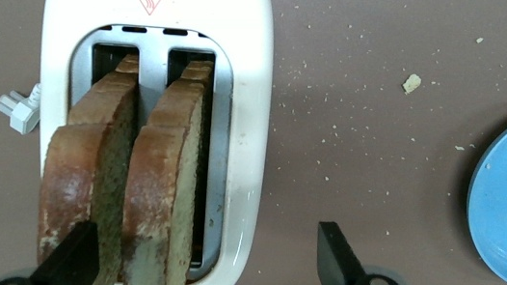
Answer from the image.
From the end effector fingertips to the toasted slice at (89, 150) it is 0.062 metres.
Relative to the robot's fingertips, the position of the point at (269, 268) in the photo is lower.
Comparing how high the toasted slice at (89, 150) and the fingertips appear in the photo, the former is higher.
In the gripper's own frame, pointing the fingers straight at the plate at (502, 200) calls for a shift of 0.283 metres to the right and 0.068 metres down.
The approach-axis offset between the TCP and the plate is 0.206 metres.
